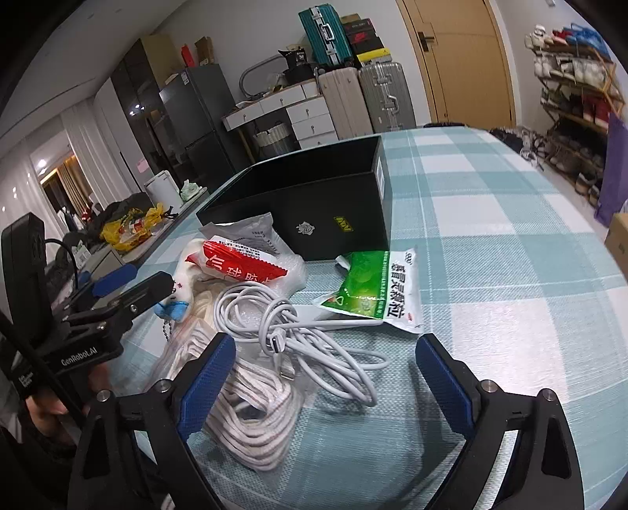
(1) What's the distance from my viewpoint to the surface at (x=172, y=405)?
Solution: ~2.3 in
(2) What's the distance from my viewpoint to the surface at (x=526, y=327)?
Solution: ~4.2 in
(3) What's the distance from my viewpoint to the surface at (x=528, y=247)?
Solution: ~5.7 in
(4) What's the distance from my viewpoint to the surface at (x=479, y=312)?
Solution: ~5.0 in
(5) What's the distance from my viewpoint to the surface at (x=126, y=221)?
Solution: ~34.8 in
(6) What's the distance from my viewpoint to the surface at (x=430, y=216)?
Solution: ~8.4 in
